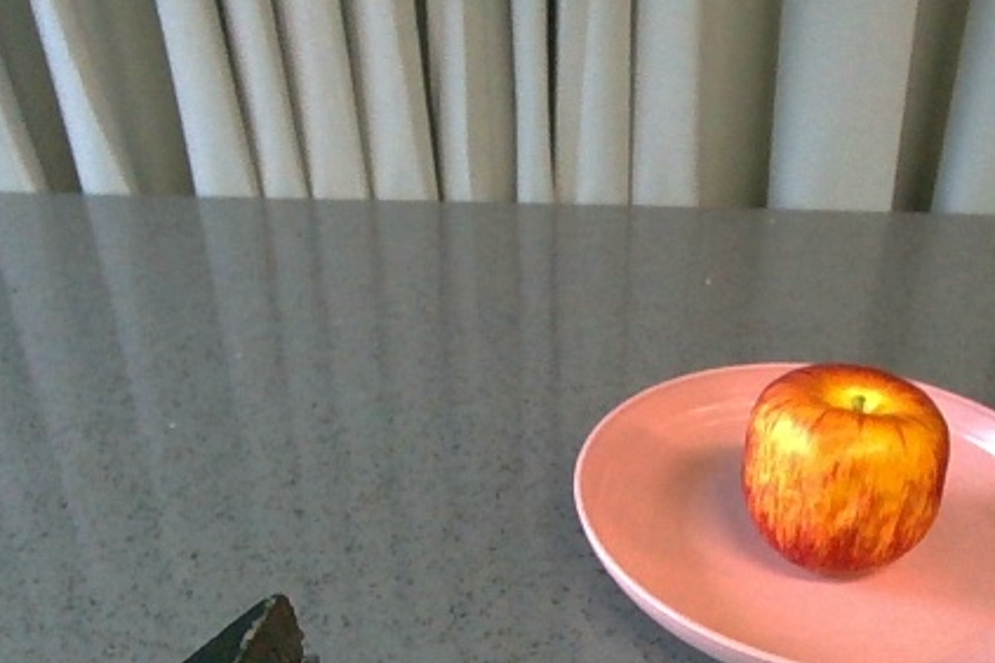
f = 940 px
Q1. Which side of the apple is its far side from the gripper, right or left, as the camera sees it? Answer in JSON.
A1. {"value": "right"}

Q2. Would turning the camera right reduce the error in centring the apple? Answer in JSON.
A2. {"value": "yes"}

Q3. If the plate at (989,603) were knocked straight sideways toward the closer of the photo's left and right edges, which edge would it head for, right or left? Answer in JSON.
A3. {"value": "right"}

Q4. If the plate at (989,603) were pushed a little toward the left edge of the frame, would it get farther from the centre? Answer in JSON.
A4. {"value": "no"}

